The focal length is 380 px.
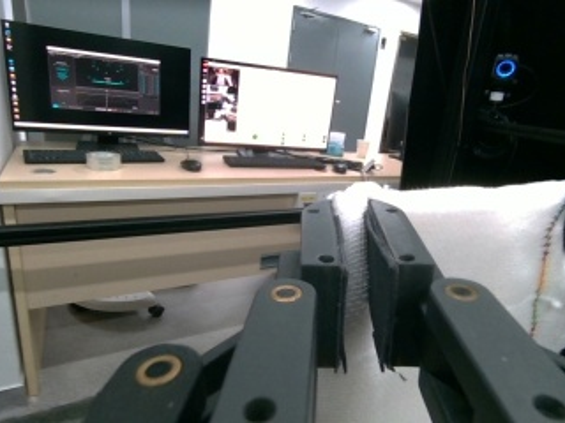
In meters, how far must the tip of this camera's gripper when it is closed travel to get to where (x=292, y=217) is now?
1.041

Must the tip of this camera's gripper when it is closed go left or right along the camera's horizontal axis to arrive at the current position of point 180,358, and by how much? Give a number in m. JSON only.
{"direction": "left", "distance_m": 0.033}

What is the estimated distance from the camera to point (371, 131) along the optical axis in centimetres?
540.8

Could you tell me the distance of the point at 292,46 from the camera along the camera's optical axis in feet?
15.013

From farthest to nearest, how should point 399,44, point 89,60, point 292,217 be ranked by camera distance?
1. point 399,44
2. point 89,60
3. point 292,217

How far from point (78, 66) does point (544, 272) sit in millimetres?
1614

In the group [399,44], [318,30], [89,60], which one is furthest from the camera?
[399,44]

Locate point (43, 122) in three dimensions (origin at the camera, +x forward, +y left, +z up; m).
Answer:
(1.423, 0.849, 0.318)

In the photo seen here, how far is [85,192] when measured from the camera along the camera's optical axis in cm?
115.3

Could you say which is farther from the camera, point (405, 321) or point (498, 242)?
point (498, 242)

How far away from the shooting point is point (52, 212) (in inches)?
45.33

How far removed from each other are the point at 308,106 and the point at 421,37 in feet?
2.128

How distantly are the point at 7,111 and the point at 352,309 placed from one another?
5.237 feet

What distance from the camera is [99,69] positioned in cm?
144.3

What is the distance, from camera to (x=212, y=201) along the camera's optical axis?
4.444ft

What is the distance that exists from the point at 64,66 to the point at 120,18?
36.0 centimetres

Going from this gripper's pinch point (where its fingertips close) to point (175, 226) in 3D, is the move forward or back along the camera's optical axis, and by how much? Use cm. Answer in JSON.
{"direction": "forward", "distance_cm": 88.2}

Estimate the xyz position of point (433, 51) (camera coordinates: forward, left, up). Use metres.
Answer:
(1.221, -0.497, 0.525)

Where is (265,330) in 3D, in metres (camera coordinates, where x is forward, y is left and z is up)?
(0.061, 0.003, -0.019)

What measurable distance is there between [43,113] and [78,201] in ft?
1.569

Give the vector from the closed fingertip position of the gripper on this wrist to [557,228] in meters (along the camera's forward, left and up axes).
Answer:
(0.025, -0.087, 0.001)

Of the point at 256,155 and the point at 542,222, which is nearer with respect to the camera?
the point at 542,222

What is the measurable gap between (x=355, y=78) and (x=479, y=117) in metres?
4.036

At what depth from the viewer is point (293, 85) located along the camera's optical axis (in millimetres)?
1695

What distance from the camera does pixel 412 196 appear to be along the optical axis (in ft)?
0.393

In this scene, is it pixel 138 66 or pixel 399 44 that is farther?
pixel 399 44

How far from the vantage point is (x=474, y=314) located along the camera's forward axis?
6.1 centimetres
